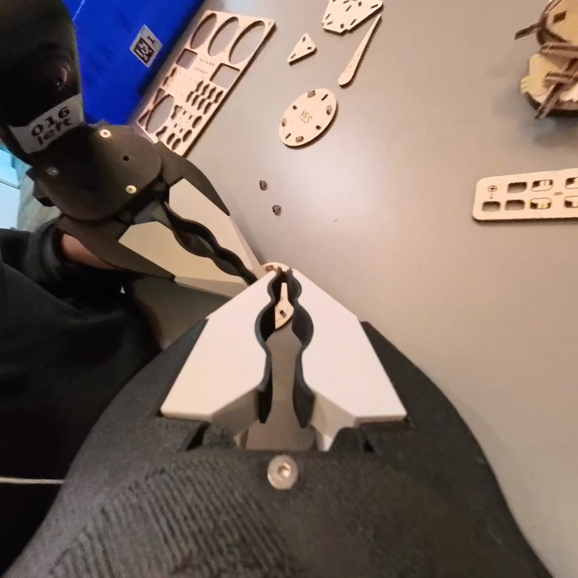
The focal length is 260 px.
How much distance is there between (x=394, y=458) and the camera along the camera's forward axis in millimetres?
55

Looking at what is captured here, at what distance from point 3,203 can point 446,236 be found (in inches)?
202.97

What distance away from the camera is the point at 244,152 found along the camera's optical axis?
10.13 inches

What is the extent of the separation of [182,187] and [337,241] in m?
0.114

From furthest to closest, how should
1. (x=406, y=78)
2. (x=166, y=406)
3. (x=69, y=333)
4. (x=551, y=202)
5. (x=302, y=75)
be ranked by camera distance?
1. (x=302, y=75)
2. (x=69, y=333)
3. (x=406, y=78)
4. (x=551, y=202)
5. (x=166, y=406)

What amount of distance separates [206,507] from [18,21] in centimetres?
16.0

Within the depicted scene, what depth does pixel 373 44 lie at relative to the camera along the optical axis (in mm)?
209

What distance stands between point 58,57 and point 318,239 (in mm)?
155

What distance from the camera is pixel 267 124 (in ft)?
0.820

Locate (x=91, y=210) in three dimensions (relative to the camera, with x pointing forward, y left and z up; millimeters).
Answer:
(154, 120, 47)

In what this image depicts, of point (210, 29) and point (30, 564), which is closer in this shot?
point (30, 564)

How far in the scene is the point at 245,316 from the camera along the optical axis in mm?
96

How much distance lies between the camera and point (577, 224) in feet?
0.397

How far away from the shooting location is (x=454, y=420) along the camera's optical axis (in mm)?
63

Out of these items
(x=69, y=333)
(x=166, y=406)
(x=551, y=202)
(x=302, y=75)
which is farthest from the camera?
(x=302, y=75)

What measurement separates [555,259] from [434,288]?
0.050m

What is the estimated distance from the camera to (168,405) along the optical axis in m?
0.065

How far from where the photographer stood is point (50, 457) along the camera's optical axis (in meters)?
0.168

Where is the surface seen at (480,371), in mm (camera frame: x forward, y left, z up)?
(124, -90, -39)

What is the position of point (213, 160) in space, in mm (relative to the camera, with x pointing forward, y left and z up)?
(279, 82, 138)

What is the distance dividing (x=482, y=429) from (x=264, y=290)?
117mm

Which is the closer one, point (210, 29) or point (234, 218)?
point (234, 218)
